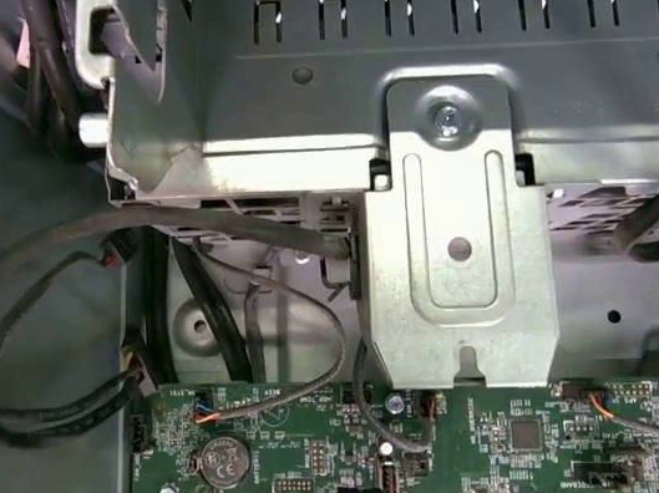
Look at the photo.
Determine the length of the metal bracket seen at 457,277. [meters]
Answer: approx. 0.061 meters
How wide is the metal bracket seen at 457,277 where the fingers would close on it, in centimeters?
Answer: approx. 4.1 centimeters
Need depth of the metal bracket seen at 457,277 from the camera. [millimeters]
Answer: approx. 108 millimeters
